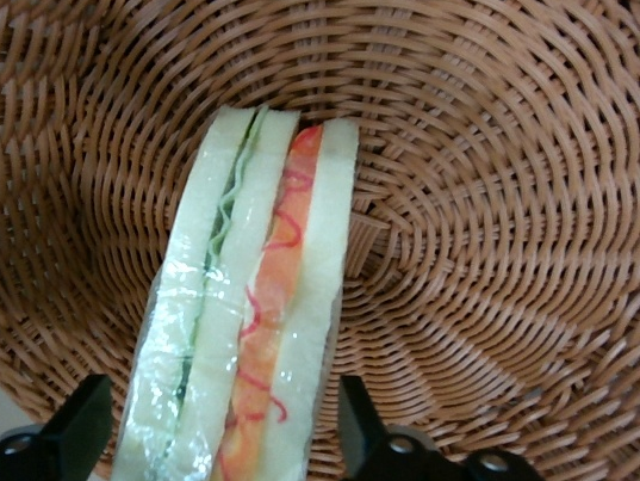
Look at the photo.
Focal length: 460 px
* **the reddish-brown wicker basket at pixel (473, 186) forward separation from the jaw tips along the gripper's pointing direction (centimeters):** 0.9
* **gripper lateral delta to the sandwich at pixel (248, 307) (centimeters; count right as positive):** +0.8
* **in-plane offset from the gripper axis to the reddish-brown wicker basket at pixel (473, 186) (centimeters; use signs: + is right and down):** [+8.6, -7.0]
